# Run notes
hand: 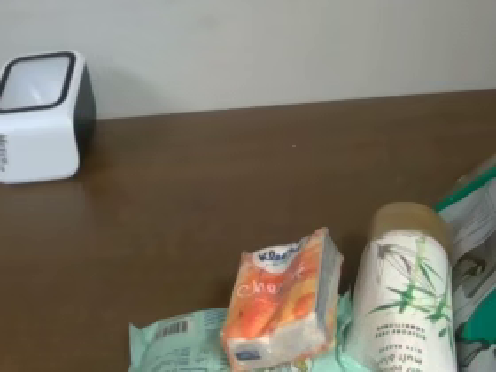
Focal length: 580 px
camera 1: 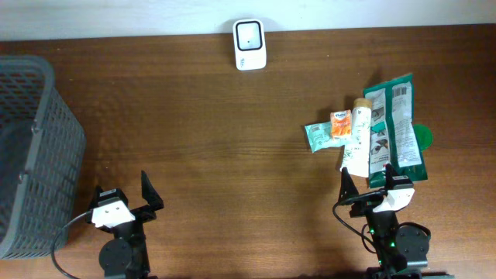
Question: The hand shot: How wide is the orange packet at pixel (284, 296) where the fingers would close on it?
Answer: around 55mm

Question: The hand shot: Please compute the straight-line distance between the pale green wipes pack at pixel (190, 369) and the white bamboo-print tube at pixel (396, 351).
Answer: around 96mm

